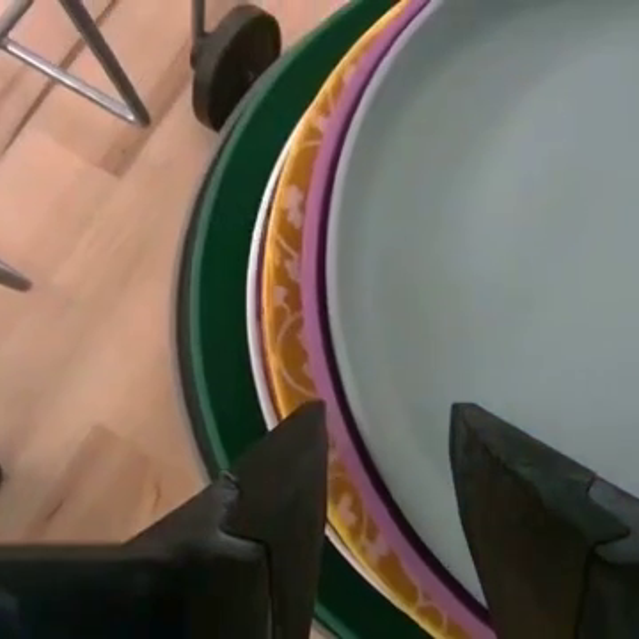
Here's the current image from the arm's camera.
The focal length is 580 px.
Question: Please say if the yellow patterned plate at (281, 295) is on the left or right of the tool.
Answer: left

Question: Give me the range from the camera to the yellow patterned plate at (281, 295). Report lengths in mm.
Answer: 136 millimetres

